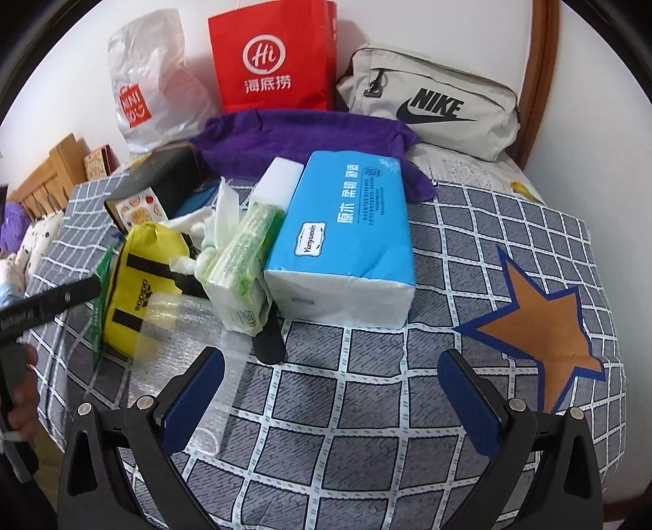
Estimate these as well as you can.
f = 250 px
### Camera distance of the spot at pixel (509, 295)? Roughly is fine.
The spot at pixel (509, 295) sits about 19 centimeters away.

### So how far away from us is the spot at pixel (267, 145) in this picture? Roughly is fine.
I'd say 35 centimeters.

### How far does the spot at pixel (421, 435) lie from the point of view of this shot? Roughly is fine.
Estimated at 11 centimeters.

### In terms of distance from the camera, does the spot at pixel (351, 246) exceed the spot at pixel (265, 201)? Reply YES or NO.
NO.

### Looking at this photo, is the spot at pixel (498, 175) or the spot at pixel (464, 466) farther from where the picture was taken?
I think the spot at pixel (498, 175).

### Roughly how far is the spot at pixel (421, 435) from the spot at pixel (265, 201) in the actual scene? Roughly is fine.
Somewhere around 18 centimeters.

